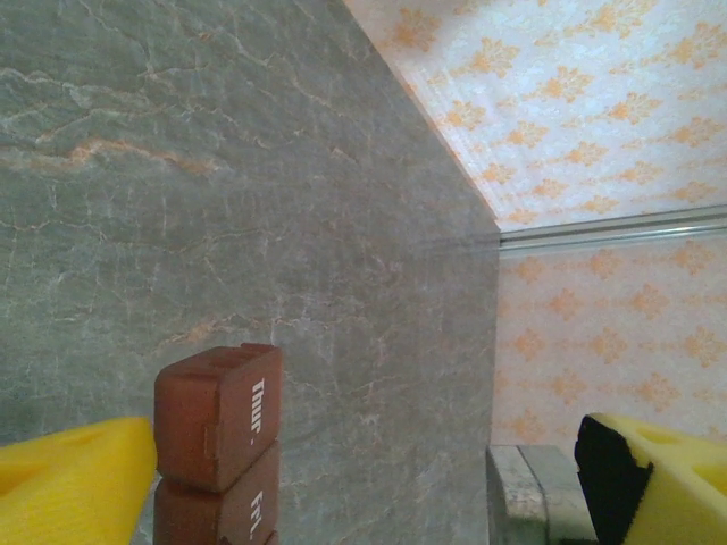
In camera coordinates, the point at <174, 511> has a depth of 105 millimeters.
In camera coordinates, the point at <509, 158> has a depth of 657 millimeters.
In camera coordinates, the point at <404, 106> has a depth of 523 millimeters.
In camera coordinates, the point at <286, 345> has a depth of 329 millimeters.
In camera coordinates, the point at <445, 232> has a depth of 597 millimeters.
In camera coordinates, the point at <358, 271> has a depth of 415 millimeters.
